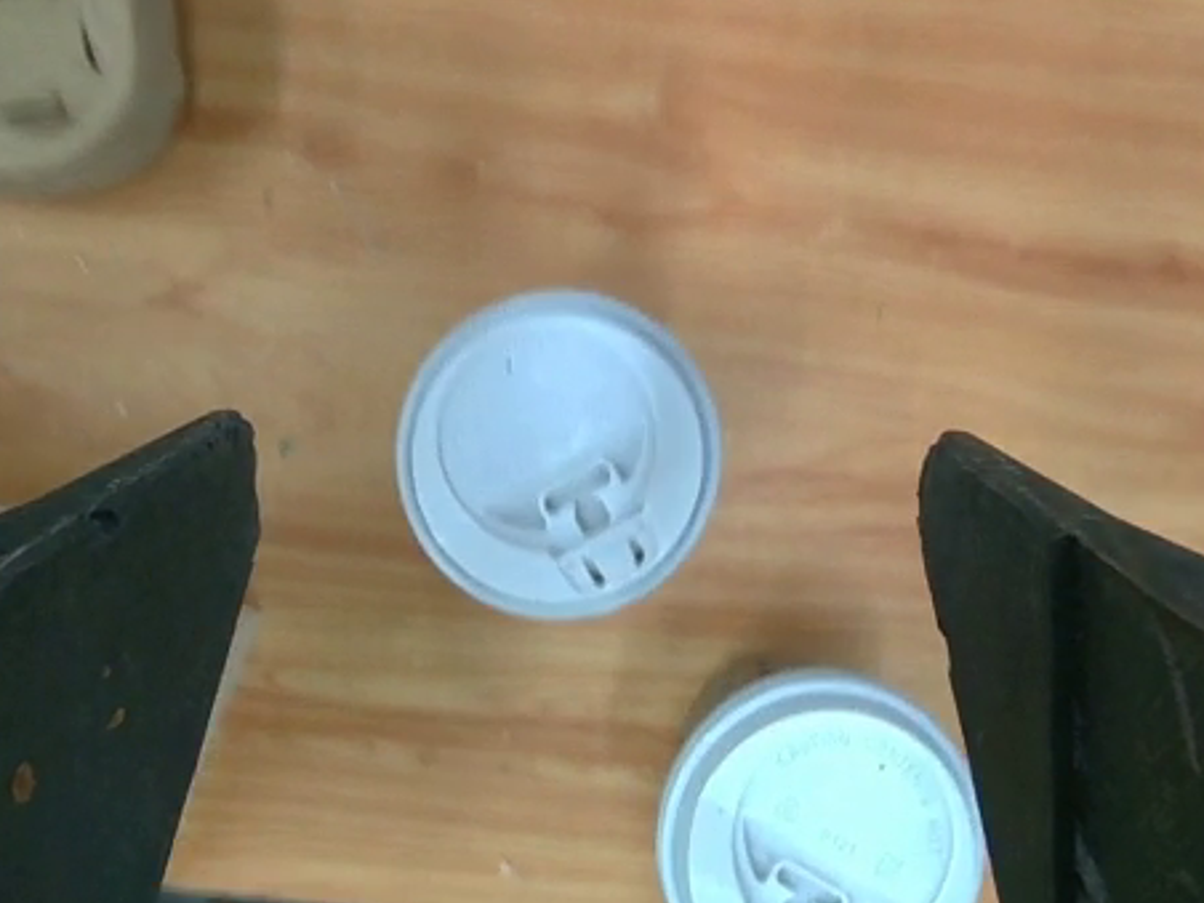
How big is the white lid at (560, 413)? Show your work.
True size ≈ 8.6 cm
Opposite edges: (560, 291), (560, 616)
Apparent size = 616 − 291 = 325 px
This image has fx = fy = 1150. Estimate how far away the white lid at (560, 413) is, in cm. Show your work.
Depth = focal length × true size ÷ apparent size = 1150 × 8.6 ÷ 325 = 30.4 cm
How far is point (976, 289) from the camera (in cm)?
42.0
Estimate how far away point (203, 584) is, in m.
0.131
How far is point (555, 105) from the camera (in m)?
0.419
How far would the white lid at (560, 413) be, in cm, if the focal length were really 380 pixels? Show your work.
Depth = focal length × true size ÷ apparent size = 380 × 8.6 ÷ 325 = 10.1 cm
